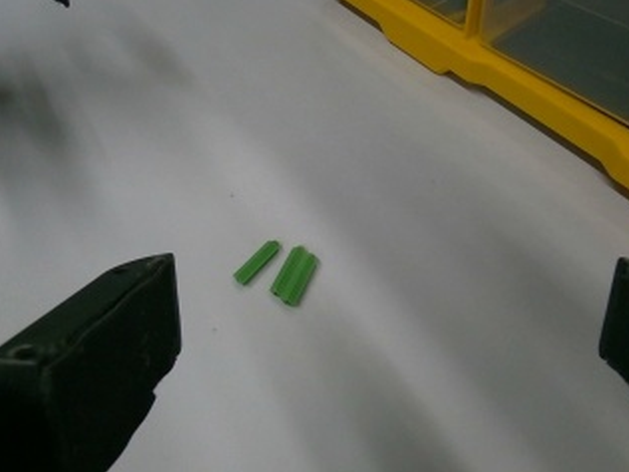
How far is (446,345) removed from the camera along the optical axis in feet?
0.56

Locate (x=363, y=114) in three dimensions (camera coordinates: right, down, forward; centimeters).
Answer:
(2.9, -7.1, 25.1)

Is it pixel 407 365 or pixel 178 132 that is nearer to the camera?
pixel 407 365

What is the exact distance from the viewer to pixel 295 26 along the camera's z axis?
311mm

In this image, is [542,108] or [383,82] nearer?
[542,108]

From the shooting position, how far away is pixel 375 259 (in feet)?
0.65

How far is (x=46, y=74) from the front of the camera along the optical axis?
325 mm

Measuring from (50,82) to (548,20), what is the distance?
322 millimetres

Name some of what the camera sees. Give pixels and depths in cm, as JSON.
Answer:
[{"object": "strip", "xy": [255, 261], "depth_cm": 20.4}, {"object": "ridged block", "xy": [293, 273], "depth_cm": 19.7}]

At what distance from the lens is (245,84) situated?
0.28 m

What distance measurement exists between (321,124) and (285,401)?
0.15 meters

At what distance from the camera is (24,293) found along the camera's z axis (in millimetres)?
220

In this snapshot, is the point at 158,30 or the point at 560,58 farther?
the point at 158,30

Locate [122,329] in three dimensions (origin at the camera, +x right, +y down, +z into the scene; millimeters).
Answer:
(-30, 15, 71)

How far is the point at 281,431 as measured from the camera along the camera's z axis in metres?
0.16

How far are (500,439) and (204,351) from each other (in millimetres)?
121

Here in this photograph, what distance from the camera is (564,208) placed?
19.4 centimetres

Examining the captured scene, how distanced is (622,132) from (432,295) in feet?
0.37
